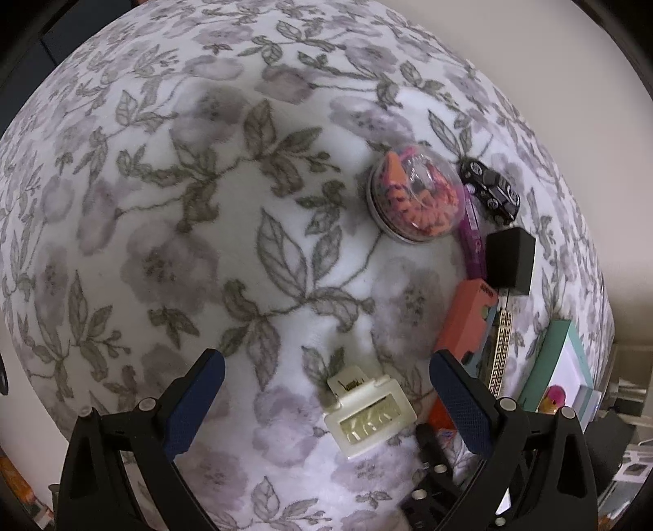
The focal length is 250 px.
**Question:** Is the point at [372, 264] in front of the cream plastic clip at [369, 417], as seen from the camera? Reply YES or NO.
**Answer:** NO.

